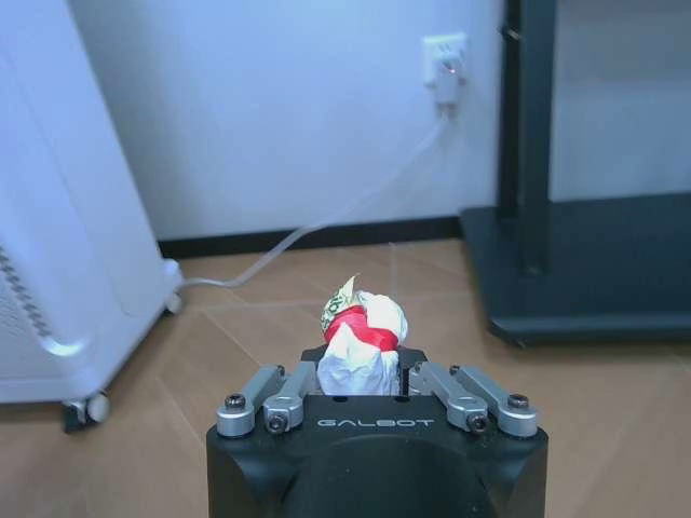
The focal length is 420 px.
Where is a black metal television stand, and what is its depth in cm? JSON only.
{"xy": [569, 270], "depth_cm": 66.9}
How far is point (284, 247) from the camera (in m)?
1.033
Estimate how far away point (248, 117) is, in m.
0.900
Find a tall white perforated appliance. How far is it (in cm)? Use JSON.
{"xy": [87, 281], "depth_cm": 56.8}
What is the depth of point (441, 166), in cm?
91.3
